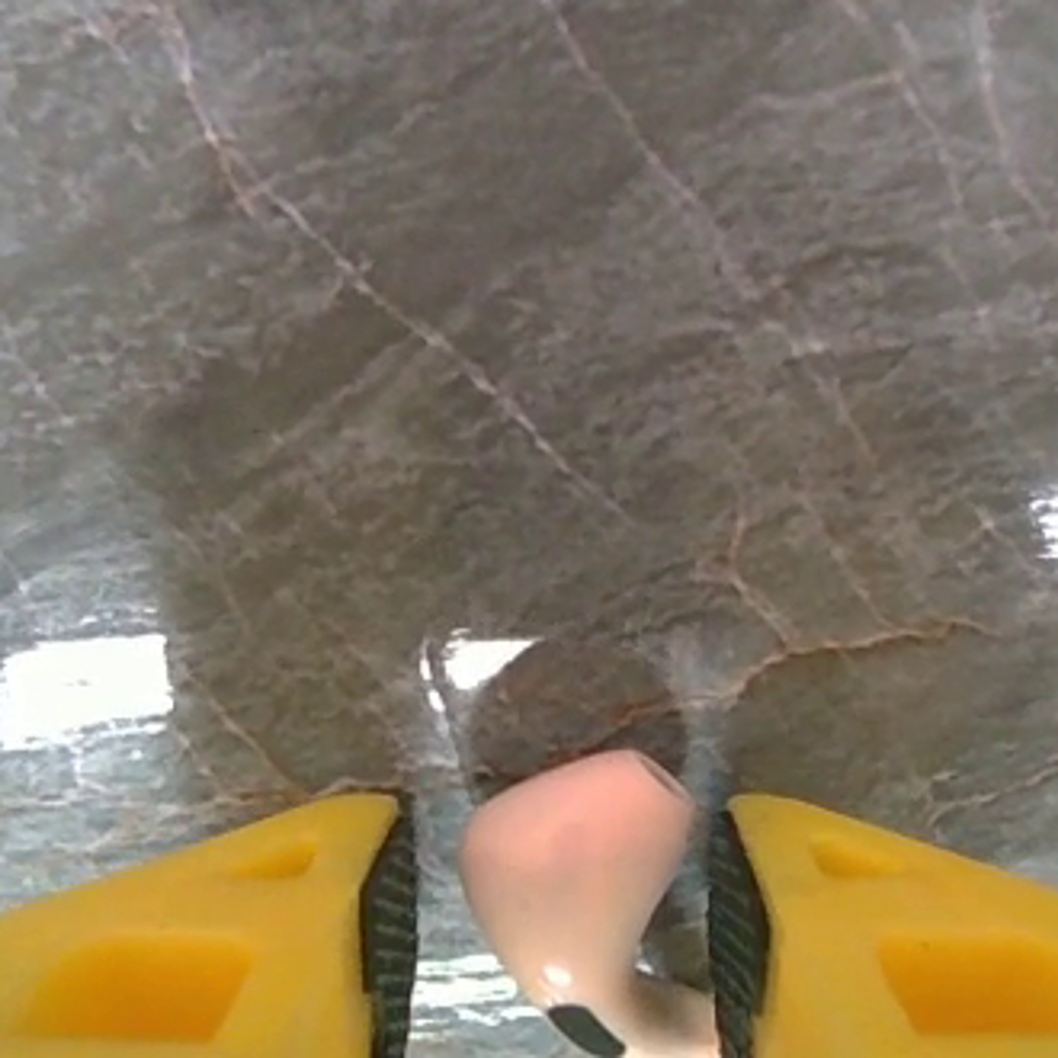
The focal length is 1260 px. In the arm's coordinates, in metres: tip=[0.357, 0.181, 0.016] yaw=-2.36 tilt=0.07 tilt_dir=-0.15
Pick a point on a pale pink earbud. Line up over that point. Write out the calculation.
Pale pink earbud: at (572, 854)
Spot straight below the gripper: (566, 852)
Offset right in the image ≈ 0.001 m
Offset up in the image ≈ 0.005 m
Image right, in the arm's axes = (cos(yaw), sin(yaw)) = (cos(-2.36), sin(-2.36)) = (-0.710, -0.704)
Image up, in the arm's axes = (-sin(yaw), cos(yaw)) = (0.704, -0.710)
Move = offset right · image right + offset up · image up = 0.001 · (-0.710, -0.704) + 0.005 · (0.704, -0.710) = (0.003, -0.004) m
Target = tip + move = (0.357, 0.181) + (0.003, -0.004) = (0.360, 0.177) m
Distance to move = √(0.003² + (-0.004)²) = 0.005 m
Already lined up (within 0.02 m)? 0.005 < 0.02, so yes
